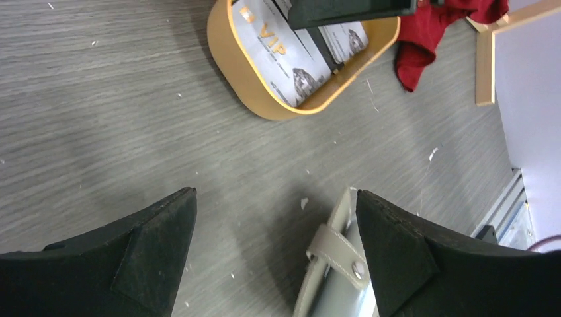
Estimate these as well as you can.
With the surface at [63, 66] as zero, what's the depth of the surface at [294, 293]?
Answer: 8.1 centimetres
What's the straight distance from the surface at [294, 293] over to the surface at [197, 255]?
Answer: 9.3 centimetres
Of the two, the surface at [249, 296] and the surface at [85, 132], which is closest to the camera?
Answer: the surface at [85, 132]
